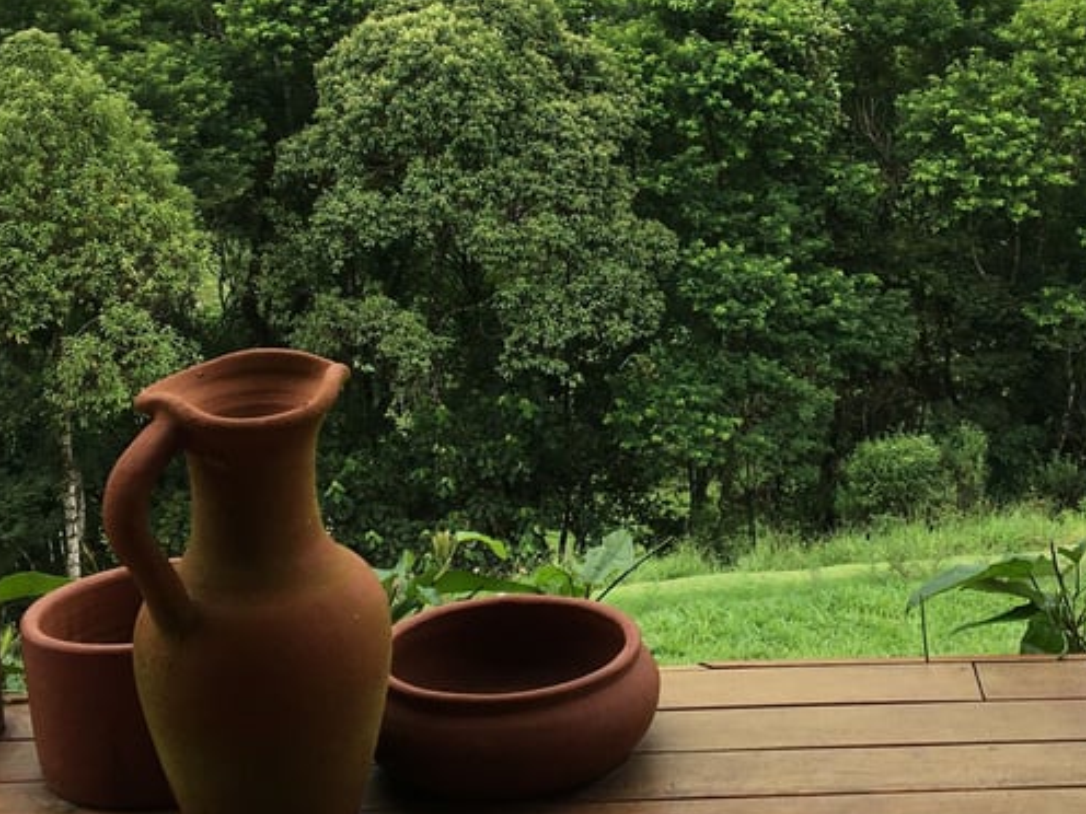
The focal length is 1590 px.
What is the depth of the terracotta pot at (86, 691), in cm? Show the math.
Endpoints: (83, 577), (123, 813)
True size ≈ 22.9 cm
Size in the image = sqrt((123 - 83)^2 + (813 - 577)^2) = 239 px
Distance from the camera = focal length * true size / size in the image = 1590 * 22.9 / 239 = 152.3 cm
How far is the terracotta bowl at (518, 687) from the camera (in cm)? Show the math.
Endpoints: (385, 703), (659, 703)
True size ≈ 26.0 cm
Size in the image = 659 - 385 = 274 px
Distance from the camera = focal length * true size / size in the image = 1590 * 26.0 / 274 = 150.9 cm
